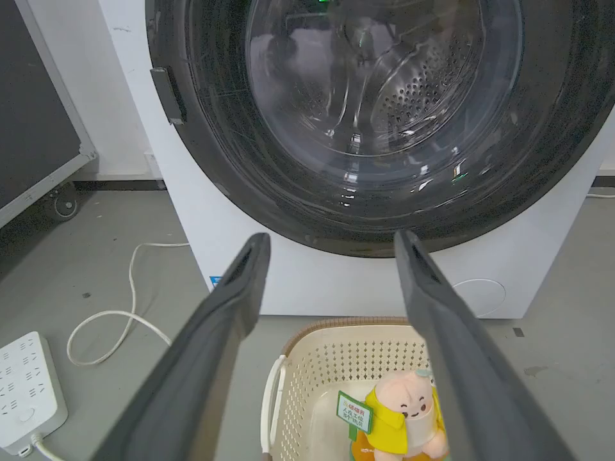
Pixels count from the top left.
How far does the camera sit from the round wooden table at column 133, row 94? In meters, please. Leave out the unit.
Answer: No round wooden table in this image
